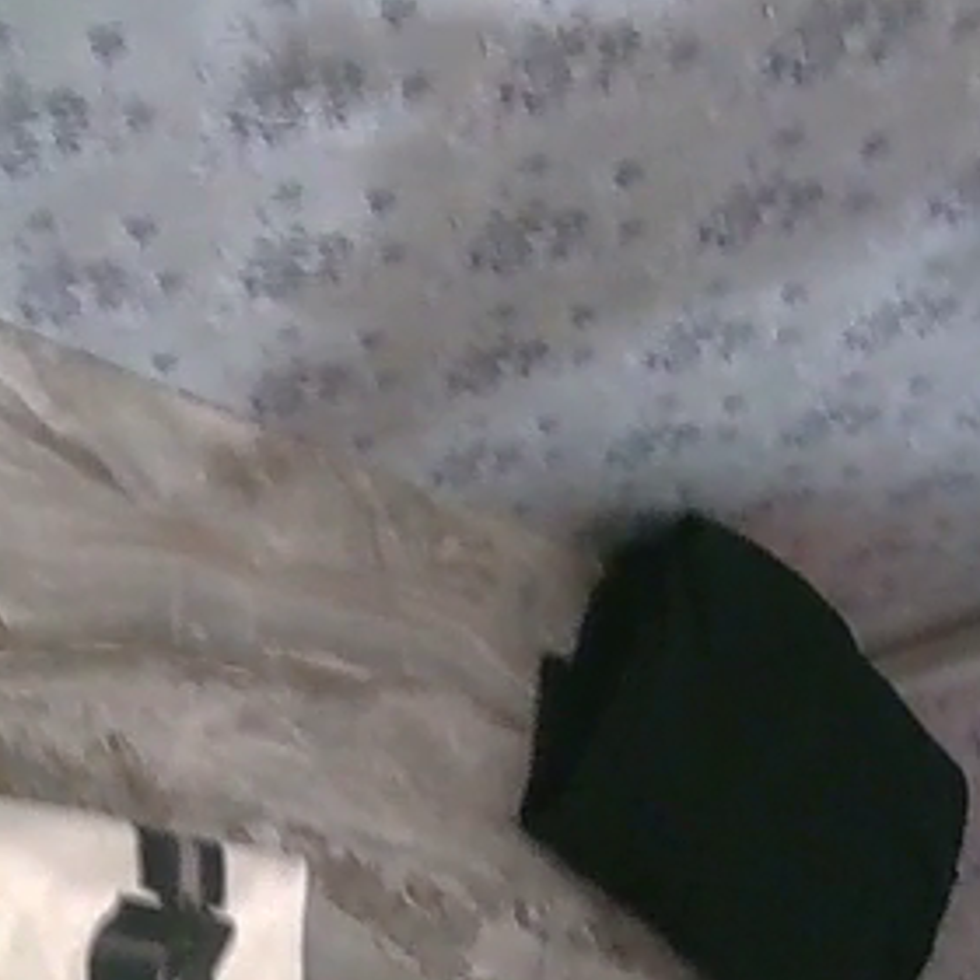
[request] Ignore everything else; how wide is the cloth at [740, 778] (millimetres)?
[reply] 271 millimetres wide.
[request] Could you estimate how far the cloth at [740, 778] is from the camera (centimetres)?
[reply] Looks like 72.1 centimetres.
